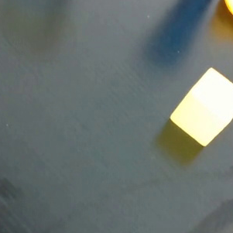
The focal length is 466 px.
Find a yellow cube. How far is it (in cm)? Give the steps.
Pixel: (208, 104)
Endpoints: (186, 134), (229, 81)
Size in pixels = √((229 - 186)² + (134 - 81)²) = 68 px
Actual size ≈ 5.1 cm
Depth = focal length · actual size / size in pixels = 466 · 5.1 / 68 = 34.9 cm
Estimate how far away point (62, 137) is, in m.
0.335
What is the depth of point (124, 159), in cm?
34.6
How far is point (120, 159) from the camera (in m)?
0.345
